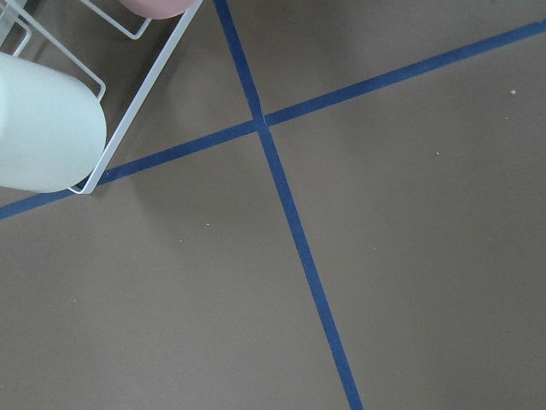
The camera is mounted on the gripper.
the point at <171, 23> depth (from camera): 322 millimetres
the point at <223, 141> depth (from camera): 324 millimetres
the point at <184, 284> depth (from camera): 328 millimetres
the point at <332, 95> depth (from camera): 320 millimetres
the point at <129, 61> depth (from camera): 324 millimetres
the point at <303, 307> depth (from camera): 325 millimetres
